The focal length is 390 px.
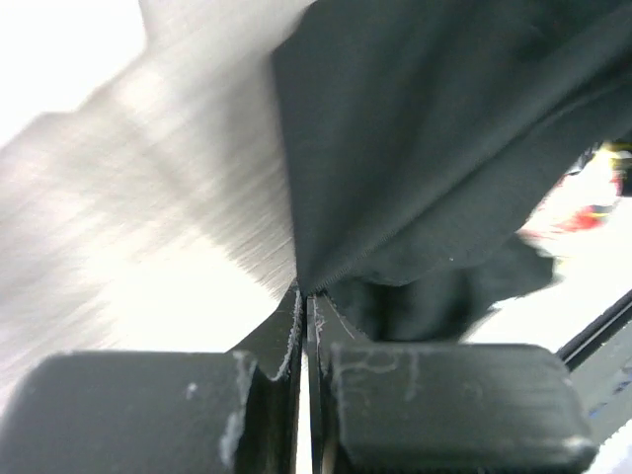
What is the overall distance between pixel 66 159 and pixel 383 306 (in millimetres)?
243

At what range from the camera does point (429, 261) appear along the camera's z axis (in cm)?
29.1

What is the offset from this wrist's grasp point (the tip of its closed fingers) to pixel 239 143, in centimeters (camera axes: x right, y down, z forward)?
(-5.2, -8.7, 12.8)

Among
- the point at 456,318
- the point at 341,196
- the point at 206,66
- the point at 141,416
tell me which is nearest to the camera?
the point at 141,416

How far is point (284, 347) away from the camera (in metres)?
0.084

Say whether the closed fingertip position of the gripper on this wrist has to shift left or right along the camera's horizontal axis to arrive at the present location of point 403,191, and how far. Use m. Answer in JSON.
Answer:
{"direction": "right", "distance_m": 0.061}

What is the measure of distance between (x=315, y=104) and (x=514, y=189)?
0.528ft

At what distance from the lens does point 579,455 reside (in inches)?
1.15

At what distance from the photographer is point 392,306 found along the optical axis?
0.297 metres

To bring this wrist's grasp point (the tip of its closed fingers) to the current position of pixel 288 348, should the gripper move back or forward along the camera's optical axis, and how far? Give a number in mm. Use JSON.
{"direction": "back", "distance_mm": 66}

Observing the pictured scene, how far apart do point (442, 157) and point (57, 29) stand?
0.251m

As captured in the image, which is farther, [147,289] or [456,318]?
[456,318]

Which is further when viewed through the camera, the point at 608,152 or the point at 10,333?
the point at 608,152

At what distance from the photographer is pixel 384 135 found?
0.273 metres

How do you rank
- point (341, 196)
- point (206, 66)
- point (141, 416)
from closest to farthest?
point (141, 416) < point (341, 196) < point (206, 66)

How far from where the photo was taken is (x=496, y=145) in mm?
261

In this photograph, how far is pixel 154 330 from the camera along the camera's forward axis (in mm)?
285

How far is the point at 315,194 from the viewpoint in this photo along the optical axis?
9.54 inches

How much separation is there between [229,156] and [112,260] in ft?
0.359

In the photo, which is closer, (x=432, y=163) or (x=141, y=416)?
(x=141, y=416)

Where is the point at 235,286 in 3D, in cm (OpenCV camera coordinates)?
(-6.2, 3.6, 29.5)

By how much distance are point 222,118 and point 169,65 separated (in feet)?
0.155

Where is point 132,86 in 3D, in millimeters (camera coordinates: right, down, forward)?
(-122, -101, 254)

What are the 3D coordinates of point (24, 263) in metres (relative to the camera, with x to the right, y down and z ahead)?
(-0.195, 0.016, 0.255)

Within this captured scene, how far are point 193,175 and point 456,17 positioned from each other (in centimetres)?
22.1

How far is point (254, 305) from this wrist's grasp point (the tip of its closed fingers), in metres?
0.162

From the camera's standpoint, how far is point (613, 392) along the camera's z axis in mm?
417
